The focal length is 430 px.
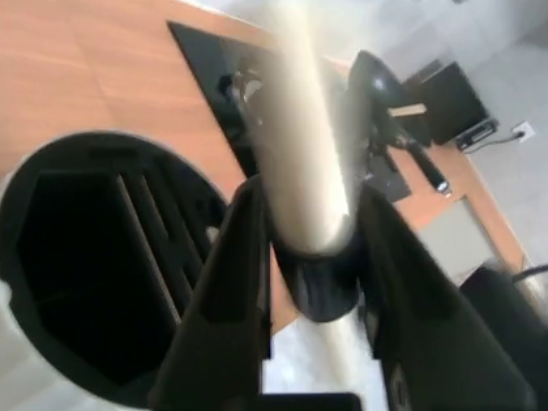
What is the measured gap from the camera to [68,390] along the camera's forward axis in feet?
0.505

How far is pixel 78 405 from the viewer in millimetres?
159

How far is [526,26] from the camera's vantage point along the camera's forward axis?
1673 millimetres

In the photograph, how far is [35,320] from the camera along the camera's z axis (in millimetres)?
153

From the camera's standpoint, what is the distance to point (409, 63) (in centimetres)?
153.2

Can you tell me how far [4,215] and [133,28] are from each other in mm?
539

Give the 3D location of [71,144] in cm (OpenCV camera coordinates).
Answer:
(-8.8, -2.7, 18.7)

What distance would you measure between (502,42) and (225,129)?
1.557 meters

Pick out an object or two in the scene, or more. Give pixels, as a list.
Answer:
- handle (302, 157)

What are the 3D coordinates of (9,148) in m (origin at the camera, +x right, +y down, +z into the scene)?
(-0.235, -0.051, 0.382)

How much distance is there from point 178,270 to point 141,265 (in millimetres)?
19

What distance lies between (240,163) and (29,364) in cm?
53.6

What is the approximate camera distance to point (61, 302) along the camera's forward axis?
0.539 feet

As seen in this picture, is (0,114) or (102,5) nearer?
(0,114)

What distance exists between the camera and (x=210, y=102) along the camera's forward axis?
689mm

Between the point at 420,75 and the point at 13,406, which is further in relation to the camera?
the point at 420,75

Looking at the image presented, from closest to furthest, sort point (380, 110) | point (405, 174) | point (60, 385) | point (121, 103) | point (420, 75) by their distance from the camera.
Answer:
point (60, 385) → point (121, 103) → point (380, 110) → point (405, 174) → point (420, 75)

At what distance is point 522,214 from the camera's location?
5.949ft
